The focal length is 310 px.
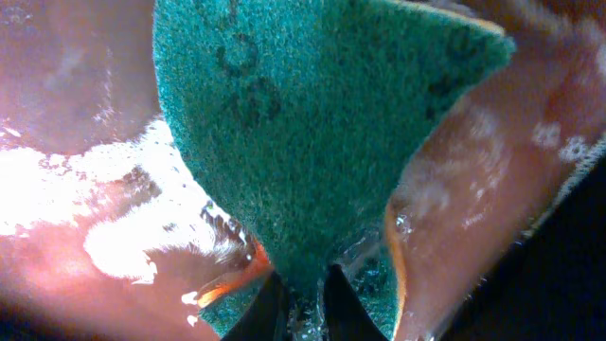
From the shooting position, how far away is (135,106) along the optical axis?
0.297 ft

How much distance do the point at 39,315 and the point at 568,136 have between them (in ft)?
0.663

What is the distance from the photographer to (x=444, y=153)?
0.303ft

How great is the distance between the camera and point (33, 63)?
8.8cm

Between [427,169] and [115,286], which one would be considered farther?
[115,286]

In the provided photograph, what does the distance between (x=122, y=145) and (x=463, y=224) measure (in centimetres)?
11.4

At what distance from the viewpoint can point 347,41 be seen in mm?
68

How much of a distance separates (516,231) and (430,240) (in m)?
0.029

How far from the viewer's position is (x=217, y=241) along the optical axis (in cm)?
10.7

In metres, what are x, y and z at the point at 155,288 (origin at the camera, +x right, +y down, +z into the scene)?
(-0.057, 0.045, 0.117)

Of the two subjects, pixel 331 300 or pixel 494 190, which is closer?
pixel 331 300

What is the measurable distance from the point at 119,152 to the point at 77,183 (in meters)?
0.020

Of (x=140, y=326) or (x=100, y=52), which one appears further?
(x=140, y=326)

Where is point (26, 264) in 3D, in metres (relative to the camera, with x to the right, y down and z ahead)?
(-0.105, 0.035, 0.115)

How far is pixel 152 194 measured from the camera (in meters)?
0.102

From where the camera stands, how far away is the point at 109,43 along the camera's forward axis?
84 mm

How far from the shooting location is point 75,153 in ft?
0.320

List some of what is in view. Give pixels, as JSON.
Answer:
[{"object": "green sponge", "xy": [312, 123]}]
